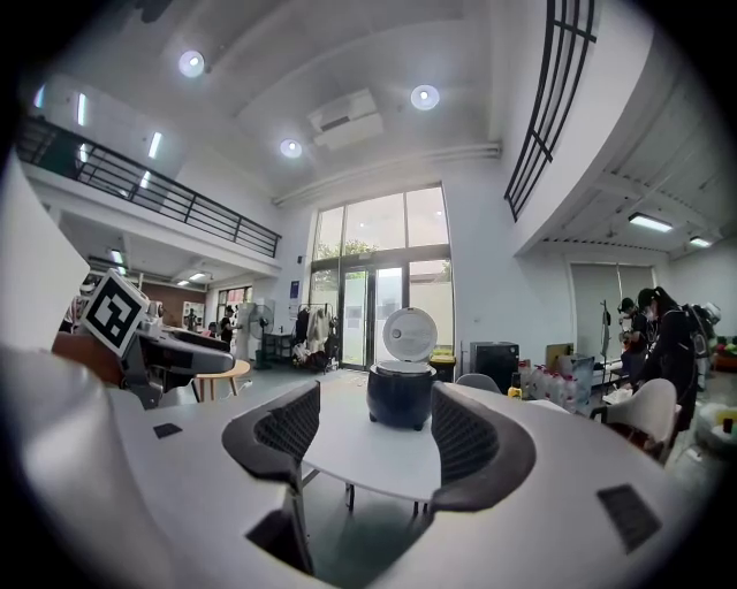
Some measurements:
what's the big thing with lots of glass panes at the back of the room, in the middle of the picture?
it's a tall glass door with windows around it.
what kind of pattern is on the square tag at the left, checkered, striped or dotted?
checkered
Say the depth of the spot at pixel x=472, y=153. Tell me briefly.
Somewhere near 10.9 ft.
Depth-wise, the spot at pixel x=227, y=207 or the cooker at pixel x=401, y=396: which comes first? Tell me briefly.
The cooker at pixel x=401, y=396 is nearer the lens.
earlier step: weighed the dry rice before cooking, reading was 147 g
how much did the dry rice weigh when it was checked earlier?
the dry rice weighed 147 g.
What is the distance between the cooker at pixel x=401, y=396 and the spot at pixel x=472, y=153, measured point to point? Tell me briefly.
They're about 18.1 ft apart.
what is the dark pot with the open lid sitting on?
the white table
